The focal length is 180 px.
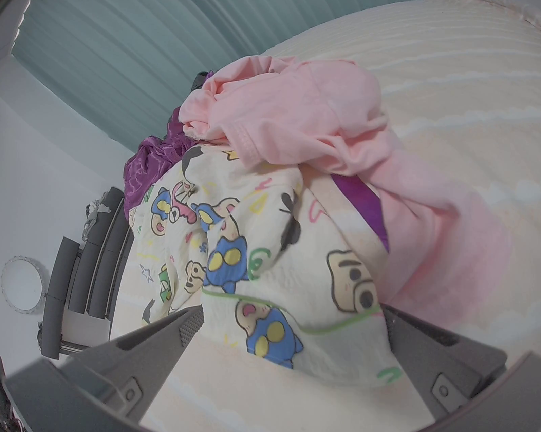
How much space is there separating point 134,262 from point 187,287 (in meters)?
0.305

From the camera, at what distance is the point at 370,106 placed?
9.2cm

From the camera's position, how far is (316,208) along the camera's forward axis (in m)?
0.121

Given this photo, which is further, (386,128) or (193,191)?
(193,191)

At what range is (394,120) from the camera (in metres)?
0.124

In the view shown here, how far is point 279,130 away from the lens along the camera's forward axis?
10.0 centimetres

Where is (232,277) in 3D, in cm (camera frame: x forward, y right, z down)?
(11.8, -2.7, 4.3)

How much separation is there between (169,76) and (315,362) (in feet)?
5.739

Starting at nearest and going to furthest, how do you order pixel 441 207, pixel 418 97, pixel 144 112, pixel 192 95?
pixel 441 207
pixel 418 97
pixel 192 95
pixel 144 112

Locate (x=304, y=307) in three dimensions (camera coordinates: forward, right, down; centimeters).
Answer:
(9.5, 1.9, 5.3)

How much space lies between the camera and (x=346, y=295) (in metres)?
0.085

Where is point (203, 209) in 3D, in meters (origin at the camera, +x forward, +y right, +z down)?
(0.141, -0.055, -0.005)

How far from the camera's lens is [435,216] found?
0.067 meters

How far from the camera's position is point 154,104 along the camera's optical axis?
1248 mm

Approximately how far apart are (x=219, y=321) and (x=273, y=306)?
0.048 metres

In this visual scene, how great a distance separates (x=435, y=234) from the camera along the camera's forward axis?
6.5 cm

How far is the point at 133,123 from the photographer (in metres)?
1.358

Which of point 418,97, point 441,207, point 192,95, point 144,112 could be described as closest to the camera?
point 441,207

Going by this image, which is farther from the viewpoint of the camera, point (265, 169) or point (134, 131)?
point (134, 131)

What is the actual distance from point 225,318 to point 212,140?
148mm

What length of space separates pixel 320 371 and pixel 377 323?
0.139 ft

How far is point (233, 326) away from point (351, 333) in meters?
0.081

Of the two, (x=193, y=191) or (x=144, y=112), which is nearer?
(x=193, y=191)
